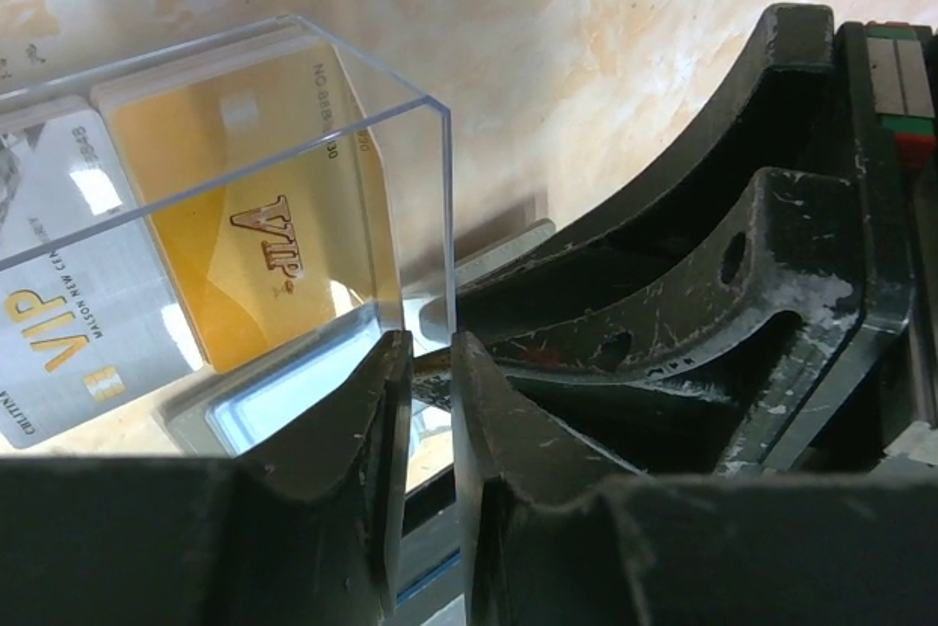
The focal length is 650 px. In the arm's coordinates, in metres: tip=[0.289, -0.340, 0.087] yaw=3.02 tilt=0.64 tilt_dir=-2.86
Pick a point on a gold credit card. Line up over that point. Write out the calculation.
Gold credit card: pixel (275, 245)
Spot straight below the gripper: (322, 242)
Gap right in the image: about -0.014 m
Gap up in the image: about 0.005 m
Image right, in the arm's axes = (cos(yaw), sin(yaw)) = (cos(3.02), sin(3.02)) = (-0.993, 0.121)
Image up, in the arm's axes = (-sin(yaw), cos(yaw)) = (-0.121, -0.993)
Move = gap right * image right + gap up * image up = -0.014 * (-0.993, 0.121) + 0.005 * (-0.121, -0.993) = (0.013, -0.007) m
Target = tip + move = (0.289, -0.340) + (0.013, -0.007) = (0.302, -0.347) m
Distance to move = sqrt(0.013^2 + (-0.007)^2) = 0.015 m
Lined up already (within 0.02 m)? 0.015 < 0.02, so yes
